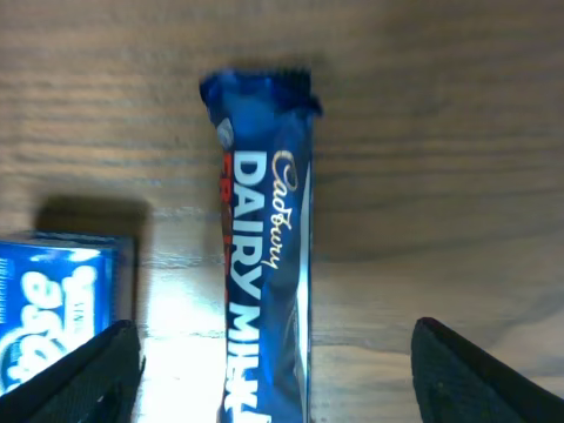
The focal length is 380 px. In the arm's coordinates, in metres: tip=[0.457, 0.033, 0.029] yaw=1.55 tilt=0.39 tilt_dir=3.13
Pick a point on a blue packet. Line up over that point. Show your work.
Blue packet: at (264, 107)
Spot straight below the gripper: (270, 331)
Error right in the image ~ -0.002 m
Error up in the image ~ 0.063 m
Image right, in the arm's axes = (cos(yaw), sin(yaw)) = (cos(1.55), sin(1.55)) = (0.021, 1.000)
Image up, in the arm's axes = (-sin(yaw), cos(yaw)) = (-1.000, 0.021)
Move = error right * image right + error up * image up = -0.002 * (0.021, 1.000) + 0.063 * (-1.000, 0.021) = (-0.063, -0.001) m
Target = tip + move = (0.457, 0.033) + (-0.063, -0.001) = (0.394, 0.032) m
Distance to move = sqrt((-0.063)**2 + (-0.001)**2) = 0.063 m
Lined up before moving (within 0.02 m)? 0.063 >= 0.02, so no
